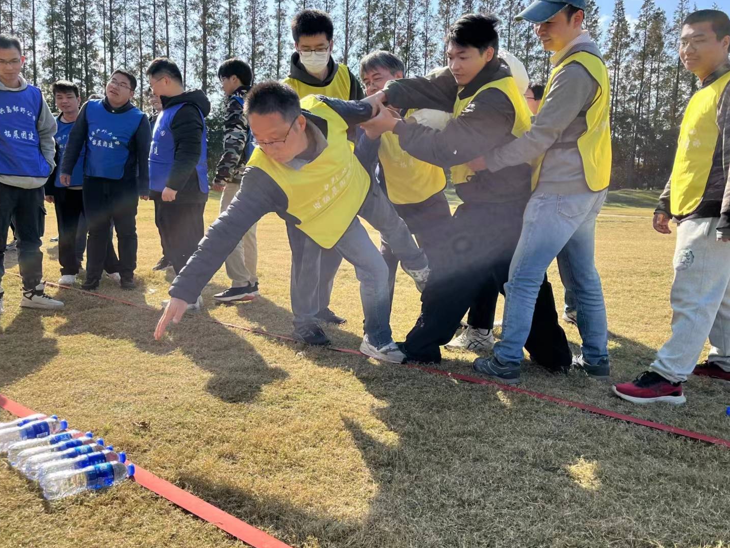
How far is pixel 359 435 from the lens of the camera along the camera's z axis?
2707 mm

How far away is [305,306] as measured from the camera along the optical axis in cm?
414

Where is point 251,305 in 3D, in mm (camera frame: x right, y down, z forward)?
(-1060, 292, 5381)

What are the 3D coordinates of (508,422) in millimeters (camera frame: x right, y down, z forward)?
(701, 723, 2856)

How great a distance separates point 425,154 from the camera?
10.9 feet

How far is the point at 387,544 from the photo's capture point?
1.89 metres

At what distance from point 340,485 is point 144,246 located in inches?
300

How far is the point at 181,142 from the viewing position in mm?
5068

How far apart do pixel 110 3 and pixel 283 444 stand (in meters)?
41.8

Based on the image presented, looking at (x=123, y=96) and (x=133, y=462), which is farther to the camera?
(x=123, y=96)

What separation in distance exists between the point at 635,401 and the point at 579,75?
1.74 metres

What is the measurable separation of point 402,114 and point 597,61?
1.37m

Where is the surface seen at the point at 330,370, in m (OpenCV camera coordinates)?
(-0.21, 0.60, 3.60)

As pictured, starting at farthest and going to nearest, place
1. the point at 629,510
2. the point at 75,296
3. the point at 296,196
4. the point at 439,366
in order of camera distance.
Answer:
the point at 75,296 → the point at 439,366 → the point at 296,196 → the point at 629,510

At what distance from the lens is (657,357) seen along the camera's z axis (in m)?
3.18

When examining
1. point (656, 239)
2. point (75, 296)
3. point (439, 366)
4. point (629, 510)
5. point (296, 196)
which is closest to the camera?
point (629, 510)

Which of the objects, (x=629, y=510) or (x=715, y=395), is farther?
(x=715, y=395)

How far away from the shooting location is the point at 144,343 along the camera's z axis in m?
4.08

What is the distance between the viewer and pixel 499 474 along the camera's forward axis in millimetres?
2354

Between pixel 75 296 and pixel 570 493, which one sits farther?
pixel 75 296

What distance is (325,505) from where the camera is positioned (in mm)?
2120

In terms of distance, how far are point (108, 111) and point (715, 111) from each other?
4957 mm

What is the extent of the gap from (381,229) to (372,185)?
291mm
